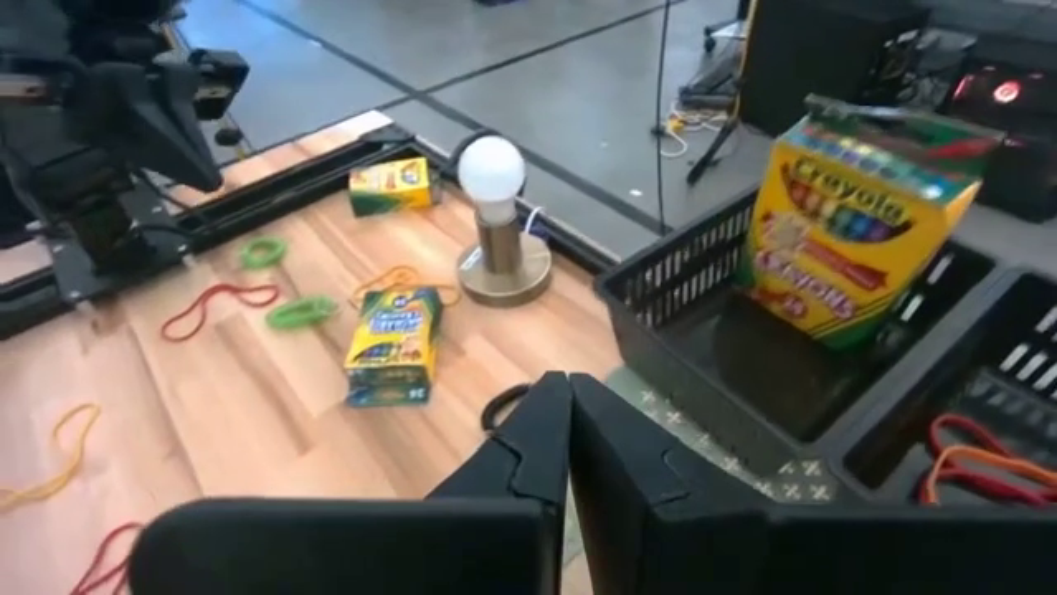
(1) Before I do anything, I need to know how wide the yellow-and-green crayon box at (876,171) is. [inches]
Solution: 2.9 inches
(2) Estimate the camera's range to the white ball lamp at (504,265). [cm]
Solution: 53.0 centimeters
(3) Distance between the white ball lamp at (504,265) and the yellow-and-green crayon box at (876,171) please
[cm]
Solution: 35.5 centimeters
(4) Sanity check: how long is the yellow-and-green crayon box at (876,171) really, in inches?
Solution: 4.3 inches
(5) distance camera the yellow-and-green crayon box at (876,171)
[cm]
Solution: 21.3 centimeters
